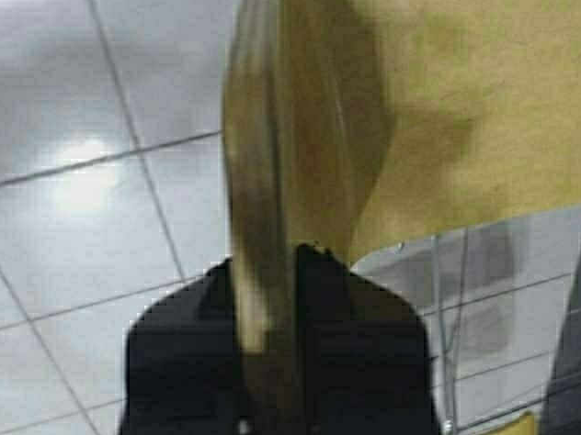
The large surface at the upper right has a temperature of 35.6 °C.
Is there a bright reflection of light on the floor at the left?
Yes, there is.
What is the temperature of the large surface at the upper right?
The temperature of that surface is 35.6 °C.
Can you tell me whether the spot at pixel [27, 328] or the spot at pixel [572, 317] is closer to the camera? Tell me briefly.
I'd say the spot at pixel [27, 328].
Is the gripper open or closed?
Can't tell; a strip hides the gap.
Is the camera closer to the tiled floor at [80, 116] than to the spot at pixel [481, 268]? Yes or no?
Yes.
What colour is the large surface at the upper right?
The large surface at the upper right is a yellowish tan.
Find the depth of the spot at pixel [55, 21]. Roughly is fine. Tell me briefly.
31 inches or so.
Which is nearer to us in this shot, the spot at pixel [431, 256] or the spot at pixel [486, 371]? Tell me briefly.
The spot at pixel [431, 256] sits closer.
